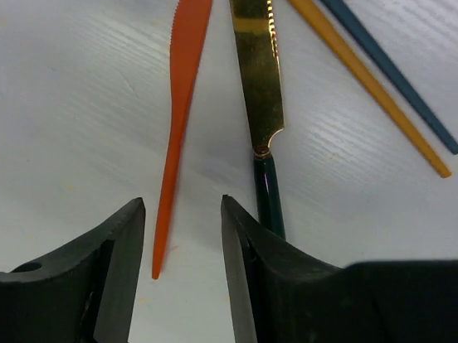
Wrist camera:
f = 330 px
Turn this picture through a half turn: is the yellow stick at (359, 70) then on the right or left of it?
left
Suppose the orange knife at (193, 9) leans over sideways onto the yellow stick at (359, 70). Which side of the orange knife at (193, 9) should be propped, right or left, camera's view?
right
If you crop this photo from the bottom edge upward, is the yellow stick at (359, 70) the last of the two to be cut away, compared with the orange knife at (193, 9)?
no
